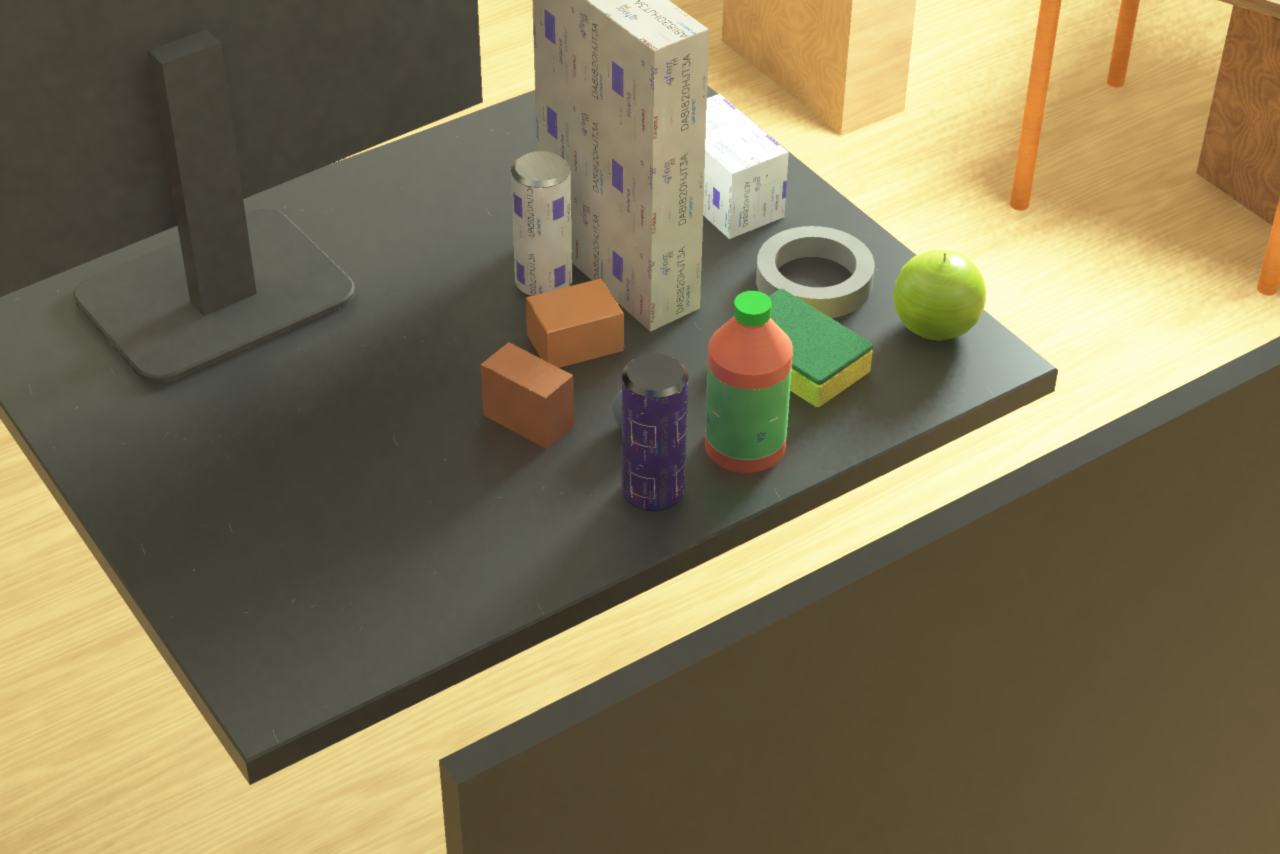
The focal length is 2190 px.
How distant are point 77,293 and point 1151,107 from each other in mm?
1982

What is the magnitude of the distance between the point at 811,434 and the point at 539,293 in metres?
0.300

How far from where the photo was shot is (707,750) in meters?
1.285

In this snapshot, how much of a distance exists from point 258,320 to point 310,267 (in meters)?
0.086

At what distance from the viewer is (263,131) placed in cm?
194.8

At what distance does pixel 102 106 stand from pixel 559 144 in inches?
16.11

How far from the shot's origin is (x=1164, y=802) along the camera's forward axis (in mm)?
1728

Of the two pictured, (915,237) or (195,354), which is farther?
(915,237)

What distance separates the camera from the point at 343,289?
2020 mm

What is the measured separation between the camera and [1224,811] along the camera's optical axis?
1.813 metres

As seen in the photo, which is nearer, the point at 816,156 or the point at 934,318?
the point at 934,318

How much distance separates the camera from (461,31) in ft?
6.647

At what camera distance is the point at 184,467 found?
1.859m

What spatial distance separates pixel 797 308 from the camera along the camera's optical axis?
1970 millimetres

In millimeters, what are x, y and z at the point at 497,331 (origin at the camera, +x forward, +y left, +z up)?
(1994, 129, 87)

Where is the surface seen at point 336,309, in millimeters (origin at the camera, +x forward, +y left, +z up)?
(2011, 278, 108)

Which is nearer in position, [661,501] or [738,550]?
[661,501]
